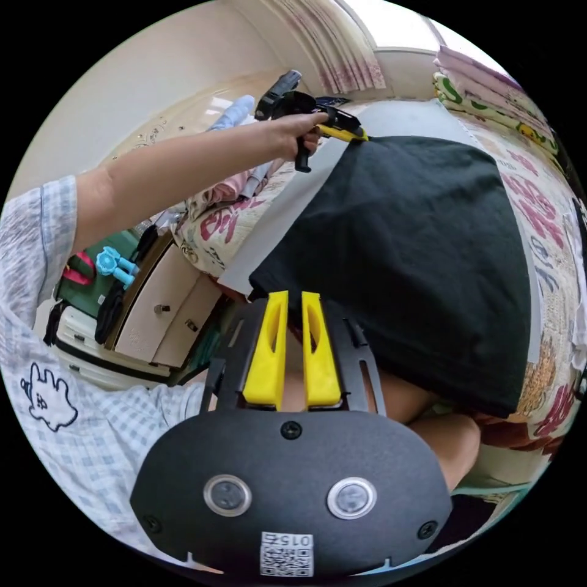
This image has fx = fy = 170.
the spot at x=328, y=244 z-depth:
21.4 centimeters
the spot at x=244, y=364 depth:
7.1 centimeters
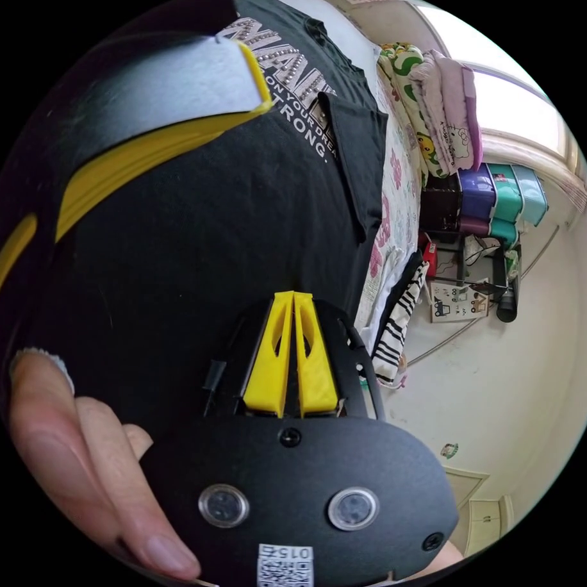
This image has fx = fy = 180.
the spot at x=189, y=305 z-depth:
13.6 centimeters
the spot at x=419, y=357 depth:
171.0 centimeters
